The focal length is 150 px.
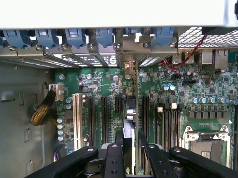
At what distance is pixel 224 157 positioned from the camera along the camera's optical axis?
0.745ft

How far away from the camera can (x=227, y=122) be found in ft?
0.73

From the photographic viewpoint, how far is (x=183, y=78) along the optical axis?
0.22m

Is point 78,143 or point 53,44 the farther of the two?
point 78,143

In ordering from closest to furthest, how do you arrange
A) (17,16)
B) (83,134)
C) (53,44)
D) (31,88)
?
1. (17,16)
2. (53,44)
3. (31,88)
4. (83,134)

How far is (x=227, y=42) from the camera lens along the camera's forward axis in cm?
15.7

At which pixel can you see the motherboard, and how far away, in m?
(111, 83), 0.222 m

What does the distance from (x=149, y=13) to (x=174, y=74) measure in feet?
0.52

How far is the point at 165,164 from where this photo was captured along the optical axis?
3.12 inches

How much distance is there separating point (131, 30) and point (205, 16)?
0.159 ft

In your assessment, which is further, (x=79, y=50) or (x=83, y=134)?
(x=83, y=134)

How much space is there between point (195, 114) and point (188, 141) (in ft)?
0.14

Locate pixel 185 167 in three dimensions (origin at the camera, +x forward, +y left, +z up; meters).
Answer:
(0.092, -0.043, -0.049)

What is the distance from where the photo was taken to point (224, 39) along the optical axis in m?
0.14

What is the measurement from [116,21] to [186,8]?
0.110 feet

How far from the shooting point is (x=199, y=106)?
223 mm

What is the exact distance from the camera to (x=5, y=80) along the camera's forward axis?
0.14 meters

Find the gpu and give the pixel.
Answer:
(129, 122)

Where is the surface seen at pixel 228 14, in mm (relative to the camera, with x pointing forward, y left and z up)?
(69, -52, 36)
